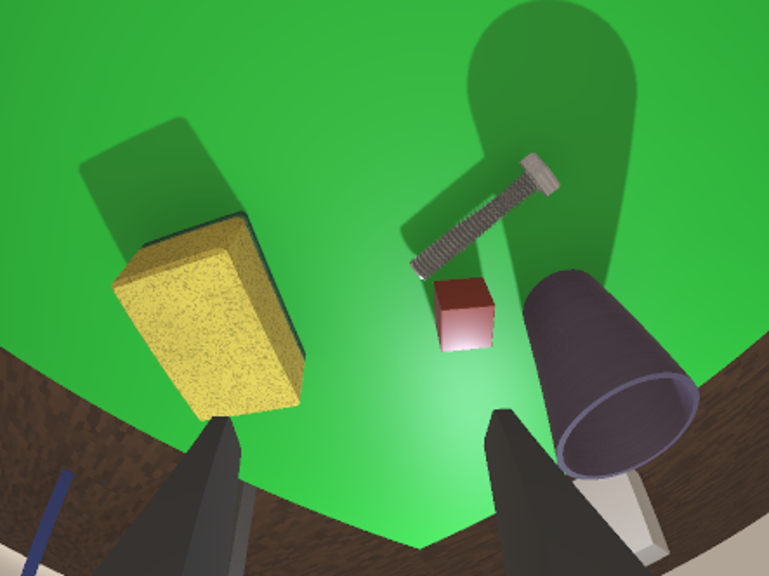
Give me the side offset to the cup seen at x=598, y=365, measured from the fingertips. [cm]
right by 9.2
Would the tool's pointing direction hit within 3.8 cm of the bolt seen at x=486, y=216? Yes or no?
no
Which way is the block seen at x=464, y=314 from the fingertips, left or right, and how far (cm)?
right by 4.9
